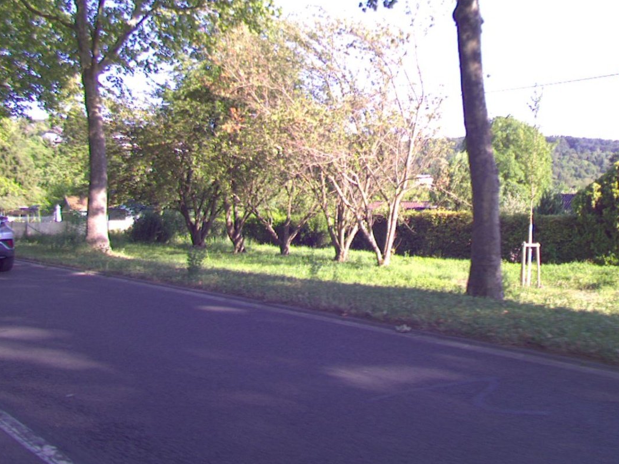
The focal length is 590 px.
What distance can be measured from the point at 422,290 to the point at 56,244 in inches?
397

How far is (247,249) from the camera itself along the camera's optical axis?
30.9 meters

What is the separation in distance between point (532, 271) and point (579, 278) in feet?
6.20

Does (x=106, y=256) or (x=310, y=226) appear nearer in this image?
(x=106, y=256)

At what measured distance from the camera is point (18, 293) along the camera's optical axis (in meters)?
9.91

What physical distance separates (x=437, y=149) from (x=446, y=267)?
5.59 metres

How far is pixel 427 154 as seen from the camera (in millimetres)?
24870

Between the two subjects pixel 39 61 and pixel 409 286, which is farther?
pixel 39 61

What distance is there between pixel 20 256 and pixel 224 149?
1510cm

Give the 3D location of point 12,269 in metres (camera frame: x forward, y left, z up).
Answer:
(12.71, 5.89, -0.70)

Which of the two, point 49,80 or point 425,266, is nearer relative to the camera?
point 425,266

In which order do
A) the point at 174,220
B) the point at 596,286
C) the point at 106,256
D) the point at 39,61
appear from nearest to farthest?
the point at 106,256
the point at 596,286
the point at 39,61
the point at 174,220

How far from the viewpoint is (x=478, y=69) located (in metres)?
7.97

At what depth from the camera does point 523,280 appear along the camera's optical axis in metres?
18.0

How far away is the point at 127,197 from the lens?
110ft

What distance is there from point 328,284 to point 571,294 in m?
7.52

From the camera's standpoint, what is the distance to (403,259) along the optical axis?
82.0 feet

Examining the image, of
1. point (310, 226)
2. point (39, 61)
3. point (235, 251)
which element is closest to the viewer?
point (39, 61)

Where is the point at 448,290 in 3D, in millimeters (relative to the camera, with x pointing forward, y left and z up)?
(16794, -4034, -1648)

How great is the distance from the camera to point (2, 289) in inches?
410

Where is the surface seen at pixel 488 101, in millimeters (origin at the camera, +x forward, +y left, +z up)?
(8108, -2571, 1818)

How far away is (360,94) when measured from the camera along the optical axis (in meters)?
23.1

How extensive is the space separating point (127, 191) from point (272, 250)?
353 inches
